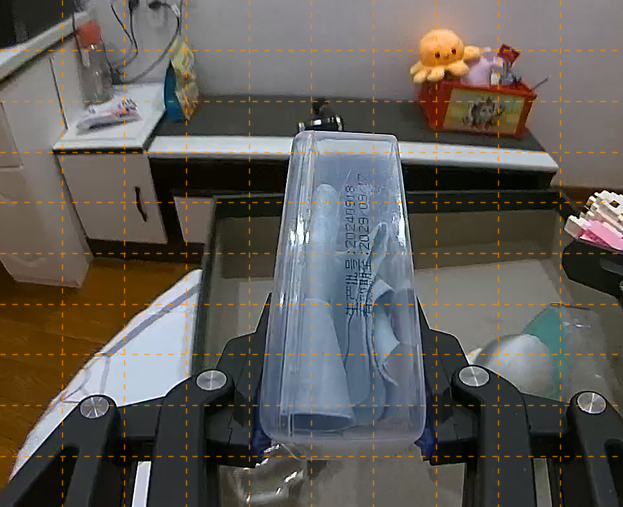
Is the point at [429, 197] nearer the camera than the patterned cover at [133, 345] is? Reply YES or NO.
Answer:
NO
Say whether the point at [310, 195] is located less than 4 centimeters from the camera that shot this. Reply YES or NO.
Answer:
NO
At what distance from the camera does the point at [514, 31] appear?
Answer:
It's about 105.7 centimeters away.
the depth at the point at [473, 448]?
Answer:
6.7 centimeters or so.
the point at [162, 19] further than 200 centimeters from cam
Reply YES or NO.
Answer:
NO
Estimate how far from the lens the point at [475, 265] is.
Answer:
Looks like 30.0 centimeters.
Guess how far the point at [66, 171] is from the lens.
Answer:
Looks like 97.1 centimeters.
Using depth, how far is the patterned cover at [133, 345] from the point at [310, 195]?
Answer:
Close to 19.5 centimeters.
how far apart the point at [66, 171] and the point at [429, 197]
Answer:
Estimated: 106.9 centimeters.
